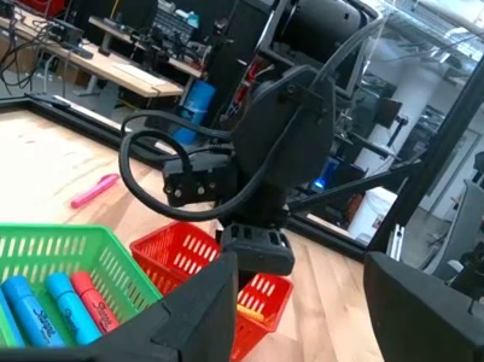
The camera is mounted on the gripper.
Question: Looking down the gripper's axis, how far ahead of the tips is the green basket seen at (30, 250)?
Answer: The green basket seen at (30, 250) is 186 millimetres ahead.

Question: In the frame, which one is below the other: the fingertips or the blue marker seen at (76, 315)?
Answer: In the frame, the blue marker seen at (76, 315) is below the fingertips.

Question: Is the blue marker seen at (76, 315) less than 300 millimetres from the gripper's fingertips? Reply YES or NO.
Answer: YES

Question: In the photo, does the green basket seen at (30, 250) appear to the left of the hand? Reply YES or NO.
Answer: YES

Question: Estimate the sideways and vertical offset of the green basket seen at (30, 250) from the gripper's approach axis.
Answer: In the tool frame, pointing the fingers straight at the green basket seen at (30, 250) calls for a shift of 204 millimetres to the left and 87 millimetres down.

